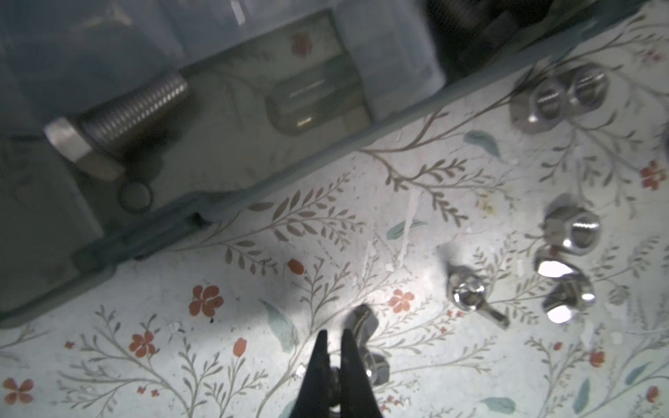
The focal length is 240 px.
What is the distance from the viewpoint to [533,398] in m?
0.151

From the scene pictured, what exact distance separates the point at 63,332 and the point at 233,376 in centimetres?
8.2

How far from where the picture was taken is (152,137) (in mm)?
111

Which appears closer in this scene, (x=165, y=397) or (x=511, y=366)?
(x=165, y=397)

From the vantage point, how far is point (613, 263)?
152 mm

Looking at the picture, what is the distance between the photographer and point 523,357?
14.8 cm

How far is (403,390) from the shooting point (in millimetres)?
139

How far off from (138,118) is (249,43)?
0.191 feet

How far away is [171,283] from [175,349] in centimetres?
3.2

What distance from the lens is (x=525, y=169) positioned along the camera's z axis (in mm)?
138

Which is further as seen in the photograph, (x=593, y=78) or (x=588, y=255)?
(x=588, y=255)

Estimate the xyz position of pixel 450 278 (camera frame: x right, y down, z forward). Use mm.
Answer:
(67, 37, 136)

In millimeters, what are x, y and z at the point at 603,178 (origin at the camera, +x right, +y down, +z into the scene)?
(167, -18, 146)

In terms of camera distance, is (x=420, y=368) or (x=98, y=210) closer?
(x=98, y=210)

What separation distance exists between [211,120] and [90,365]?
0.127 m

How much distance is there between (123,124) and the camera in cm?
9.4

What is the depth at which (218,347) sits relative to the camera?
0.123 meters

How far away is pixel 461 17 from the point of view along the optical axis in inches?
4.25

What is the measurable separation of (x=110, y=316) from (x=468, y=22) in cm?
21.4

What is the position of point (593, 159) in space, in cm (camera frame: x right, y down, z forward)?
(15.8, -2.8, 14.4)

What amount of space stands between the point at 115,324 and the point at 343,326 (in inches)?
4.50
